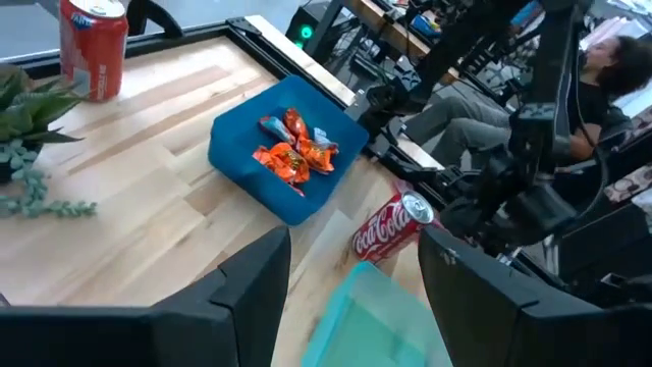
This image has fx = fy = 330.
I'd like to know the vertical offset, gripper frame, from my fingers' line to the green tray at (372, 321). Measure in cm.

Nudge it 27.3 centimetres down.

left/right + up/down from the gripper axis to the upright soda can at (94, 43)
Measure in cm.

You'd move 27.9 centimetres to the left and 8.2 centimetres up.

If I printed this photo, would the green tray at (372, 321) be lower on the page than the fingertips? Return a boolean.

True.

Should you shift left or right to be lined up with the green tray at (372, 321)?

Going by the photo, right.

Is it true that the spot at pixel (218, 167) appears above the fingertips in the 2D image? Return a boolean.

True.

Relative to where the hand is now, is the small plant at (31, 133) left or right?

The answer is left.

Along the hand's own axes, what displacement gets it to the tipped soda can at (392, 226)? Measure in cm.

Measured from the fingertips in the tool frame, the tipped soda can at (392, 226) lies 7.7 centimetres to the right, 15.0 centimetres down and 30.8 centimetres forward.

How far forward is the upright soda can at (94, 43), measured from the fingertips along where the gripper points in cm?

Looks like 31.0 centimetres.

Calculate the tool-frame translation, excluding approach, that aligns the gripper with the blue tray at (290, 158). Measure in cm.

The in-plane displacement from the gripper axis to the blue tray at (290, 158) amounts to 7.0 centimetres to the left and 8.1 centimetres down.

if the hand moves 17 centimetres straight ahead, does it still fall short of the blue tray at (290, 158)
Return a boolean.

true

